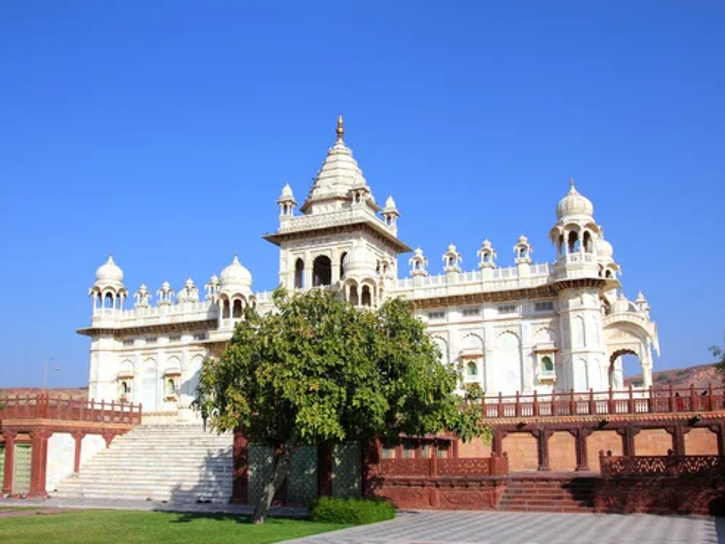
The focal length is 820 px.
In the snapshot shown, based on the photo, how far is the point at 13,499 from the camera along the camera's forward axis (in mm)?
29525

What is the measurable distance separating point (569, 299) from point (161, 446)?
19534 millimetres

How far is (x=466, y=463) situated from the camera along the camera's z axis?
22939mm

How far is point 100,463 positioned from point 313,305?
1726cm

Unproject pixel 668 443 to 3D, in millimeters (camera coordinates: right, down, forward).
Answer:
(10948, 6138, 29528)

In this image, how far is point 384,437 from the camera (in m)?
22.5

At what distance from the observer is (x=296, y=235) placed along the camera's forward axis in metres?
47.8

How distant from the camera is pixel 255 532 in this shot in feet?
56.5

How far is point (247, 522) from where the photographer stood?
784 inches

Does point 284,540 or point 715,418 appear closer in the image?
point 284,540

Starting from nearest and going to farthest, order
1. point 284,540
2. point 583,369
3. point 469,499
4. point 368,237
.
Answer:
point 284,540 → point 469,499 → point 583,369 → point 368,237

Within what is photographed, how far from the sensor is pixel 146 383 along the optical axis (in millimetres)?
49760

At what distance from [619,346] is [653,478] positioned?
61.1 feet

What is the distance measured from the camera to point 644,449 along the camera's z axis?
98.1ft

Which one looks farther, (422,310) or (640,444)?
(422,310)

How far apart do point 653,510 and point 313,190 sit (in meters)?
32.7

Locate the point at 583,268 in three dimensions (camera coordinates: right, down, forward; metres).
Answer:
(10.11, -0.16, 37.92)

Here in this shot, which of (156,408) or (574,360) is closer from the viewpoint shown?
(574,360)

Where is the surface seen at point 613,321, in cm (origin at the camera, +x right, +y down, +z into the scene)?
(1194, 235, 3924)

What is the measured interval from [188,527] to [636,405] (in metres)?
17.9

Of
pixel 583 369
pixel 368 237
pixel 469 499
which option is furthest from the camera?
pixel 368 237

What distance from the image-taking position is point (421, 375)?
19.4m

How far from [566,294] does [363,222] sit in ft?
40.3
